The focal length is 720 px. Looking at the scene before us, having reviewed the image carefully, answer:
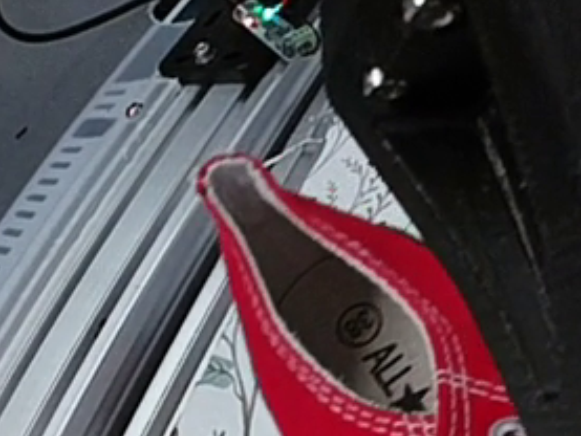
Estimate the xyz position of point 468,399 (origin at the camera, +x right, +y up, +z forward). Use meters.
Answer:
(0.031, -0.032, 0.119)

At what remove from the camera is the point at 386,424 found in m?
0.125

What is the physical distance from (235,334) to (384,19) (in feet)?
0.572

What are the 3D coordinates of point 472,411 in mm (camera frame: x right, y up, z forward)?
(31, -34, 118)

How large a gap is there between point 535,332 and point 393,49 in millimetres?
40

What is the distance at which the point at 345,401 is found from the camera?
0.434 ft

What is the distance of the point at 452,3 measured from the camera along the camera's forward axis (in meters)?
0.075

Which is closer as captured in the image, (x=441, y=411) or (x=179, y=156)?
(x=441, y=411)

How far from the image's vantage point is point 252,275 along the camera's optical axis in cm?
15.3

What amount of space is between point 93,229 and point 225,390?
0.124m

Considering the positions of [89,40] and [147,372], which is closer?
[147,372]

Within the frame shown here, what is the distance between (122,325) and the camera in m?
0.274

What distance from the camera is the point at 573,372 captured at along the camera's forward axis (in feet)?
0.233

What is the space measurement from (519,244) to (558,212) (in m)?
0.024

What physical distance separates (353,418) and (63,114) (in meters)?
0.331

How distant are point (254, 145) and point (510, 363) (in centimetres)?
23.6

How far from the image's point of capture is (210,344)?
0.249m

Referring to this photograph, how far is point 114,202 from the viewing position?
32.8 cm

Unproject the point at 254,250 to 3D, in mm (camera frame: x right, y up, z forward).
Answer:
(-8, -7, 155)

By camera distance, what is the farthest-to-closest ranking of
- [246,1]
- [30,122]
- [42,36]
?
[42,36], [30,122], [246,1]

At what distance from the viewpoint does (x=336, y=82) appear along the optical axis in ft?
0.364

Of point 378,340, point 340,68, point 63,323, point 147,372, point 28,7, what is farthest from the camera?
point 28,7

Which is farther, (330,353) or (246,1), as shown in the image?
(246,1)
